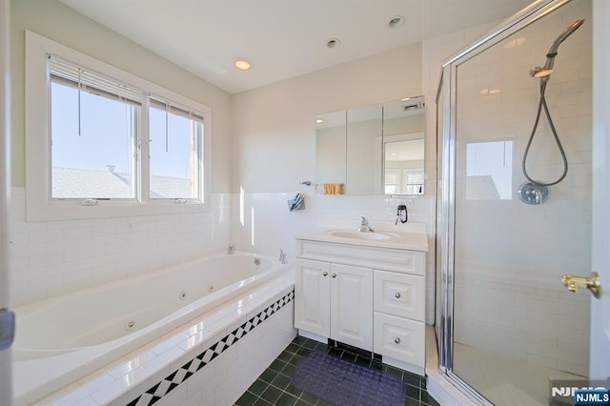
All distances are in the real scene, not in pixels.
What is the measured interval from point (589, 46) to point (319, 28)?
1532 mm

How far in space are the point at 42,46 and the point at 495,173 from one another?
3.09 m

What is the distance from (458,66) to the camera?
5.04 ft

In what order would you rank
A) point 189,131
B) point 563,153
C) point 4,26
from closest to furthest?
point 4,26, point 563,153, point 189,131

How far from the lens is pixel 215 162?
271 cm

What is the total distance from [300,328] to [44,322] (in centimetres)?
162

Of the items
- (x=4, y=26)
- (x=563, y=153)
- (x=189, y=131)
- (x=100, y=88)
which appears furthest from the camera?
(x=189, y=131)

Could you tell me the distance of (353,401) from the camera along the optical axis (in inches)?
53.0

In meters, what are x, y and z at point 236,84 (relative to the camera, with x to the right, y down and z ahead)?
(-0.76, -1.33, 2.61)

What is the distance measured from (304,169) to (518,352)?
216 centimetres

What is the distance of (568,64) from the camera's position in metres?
1.37

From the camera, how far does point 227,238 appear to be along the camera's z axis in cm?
286

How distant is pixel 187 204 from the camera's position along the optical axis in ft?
7.86

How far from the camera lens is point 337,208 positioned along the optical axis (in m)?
2.27

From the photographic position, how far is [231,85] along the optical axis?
2637 millimetres

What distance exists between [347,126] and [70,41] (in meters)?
2.12

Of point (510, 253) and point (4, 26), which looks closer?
point (4, 26)

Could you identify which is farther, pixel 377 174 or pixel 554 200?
pixel 377 174

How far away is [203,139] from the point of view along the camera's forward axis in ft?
8.42

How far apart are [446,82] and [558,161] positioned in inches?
33.0

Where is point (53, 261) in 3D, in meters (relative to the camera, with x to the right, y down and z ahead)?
(-1.65, 0.39, 1.54)

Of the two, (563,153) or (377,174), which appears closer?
(563,153)

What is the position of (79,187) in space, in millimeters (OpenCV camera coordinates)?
(-1638, -114, 1694)
